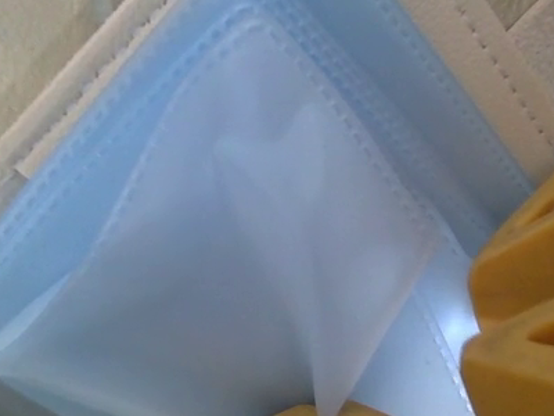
The range from the camera to the spot at 366,28 is 7.2 centimetres.
The spot at 248,286 has a depth from the camera of 7.7 centimetres.
Along the camera's viewing axis, the spot at 395,61 is 7.4 centimetres out.
The spot at 222,53 is at a depth of 6.8 centimetres.
The spot at 204,90 appears at a camera distance of 6.9 centimetres.
